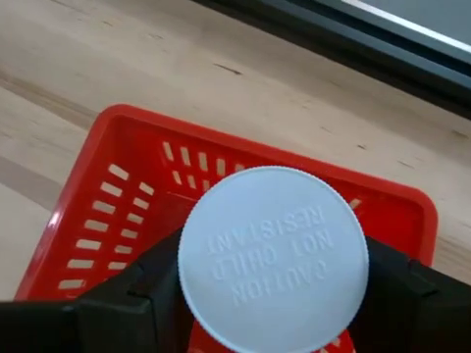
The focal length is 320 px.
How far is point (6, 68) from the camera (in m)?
0.17
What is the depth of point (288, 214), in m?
0.07
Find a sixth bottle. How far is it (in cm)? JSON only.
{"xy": [273, 257], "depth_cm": 7.3}
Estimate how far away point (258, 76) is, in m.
0.17
